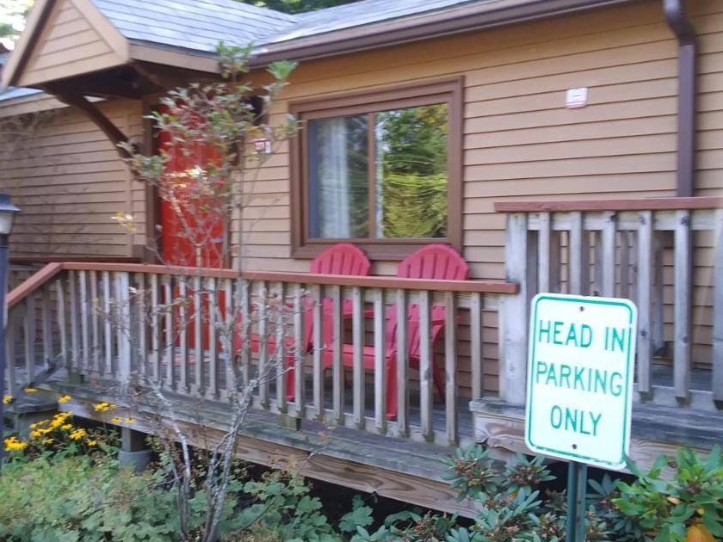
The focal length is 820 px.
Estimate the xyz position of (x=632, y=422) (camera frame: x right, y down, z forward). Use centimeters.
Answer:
(115, 65, 357)

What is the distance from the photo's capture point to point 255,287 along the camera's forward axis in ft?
16.4

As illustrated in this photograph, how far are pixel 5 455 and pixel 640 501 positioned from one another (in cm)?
469

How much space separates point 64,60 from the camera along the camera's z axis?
707 centimetres

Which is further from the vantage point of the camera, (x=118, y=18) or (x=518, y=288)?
(x=118, y=18)

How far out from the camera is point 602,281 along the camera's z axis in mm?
3663

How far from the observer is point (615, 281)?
151 inches

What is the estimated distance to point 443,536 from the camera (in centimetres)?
383

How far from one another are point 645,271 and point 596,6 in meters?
2.28

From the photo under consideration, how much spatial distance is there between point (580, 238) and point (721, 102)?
1.89 meters

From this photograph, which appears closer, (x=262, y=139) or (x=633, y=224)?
(x=633, y=224)

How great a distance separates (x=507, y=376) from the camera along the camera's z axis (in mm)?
3946

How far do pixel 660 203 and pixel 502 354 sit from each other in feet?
3.30

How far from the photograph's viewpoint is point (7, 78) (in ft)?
24.9

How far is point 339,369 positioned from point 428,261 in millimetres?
1716

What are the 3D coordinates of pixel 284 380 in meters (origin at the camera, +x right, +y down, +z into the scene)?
(-0.47, 0.67, 4.96)

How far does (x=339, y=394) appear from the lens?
4599mm

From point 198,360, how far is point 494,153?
8.33ft

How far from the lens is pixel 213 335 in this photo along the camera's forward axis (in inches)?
187

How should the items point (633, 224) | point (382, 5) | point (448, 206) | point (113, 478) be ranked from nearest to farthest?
point (633, 224) < point (113, 478) < point (448, 206) < point (382, 5)

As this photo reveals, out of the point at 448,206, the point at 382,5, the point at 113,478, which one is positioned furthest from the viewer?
the point at 382,5

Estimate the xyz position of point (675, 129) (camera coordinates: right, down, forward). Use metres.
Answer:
(1.89, -0.85, 5.10)

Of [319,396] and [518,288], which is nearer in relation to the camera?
[518,288]
